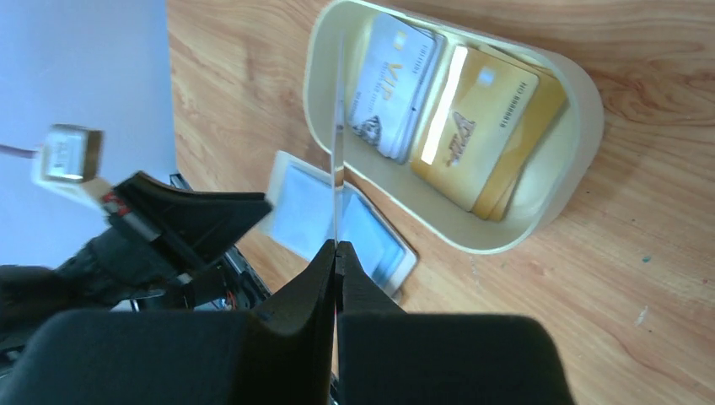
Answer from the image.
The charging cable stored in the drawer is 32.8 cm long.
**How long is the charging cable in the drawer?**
32.8 cm

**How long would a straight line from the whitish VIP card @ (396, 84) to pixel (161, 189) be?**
approximately 221 mm

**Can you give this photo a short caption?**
A robot gripper reaches toward a pale tray of silvery and gold cards on a wooden surface.

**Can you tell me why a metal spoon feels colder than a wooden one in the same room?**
Metal conducts heat away from the hand faster than wood does, so it feels colder at the same temperature.

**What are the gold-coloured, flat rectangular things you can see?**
They are plastic cards, like membership cards.

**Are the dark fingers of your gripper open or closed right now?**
My gripper is closed, with its fingertips together.

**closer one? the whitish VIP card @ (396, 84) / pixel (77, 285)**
the whitish VIP card @ (396, 84)

